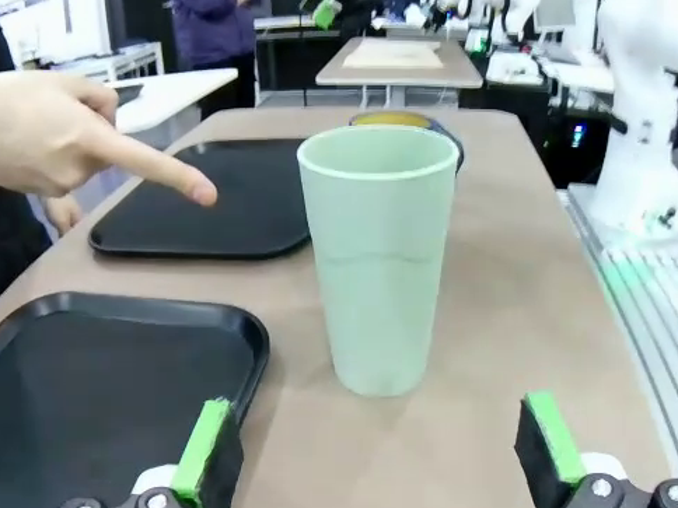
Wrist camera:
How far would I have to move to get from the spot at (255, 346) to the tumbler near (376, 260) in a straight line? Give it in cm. Roughly 14.8 cm in a straight line.
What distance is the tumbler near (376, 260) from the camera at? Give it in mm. 264 mm or so.
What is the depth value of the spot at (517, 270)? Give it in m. Roughly 0.450 m from the viewpoint.
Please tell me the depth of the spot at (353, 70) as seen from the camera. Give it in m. It's roughly 1.855 m from the lens.
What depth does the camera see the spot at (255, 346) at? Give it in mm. Approximately 369 mm.
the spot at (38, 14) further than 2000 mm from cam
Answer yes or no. yes
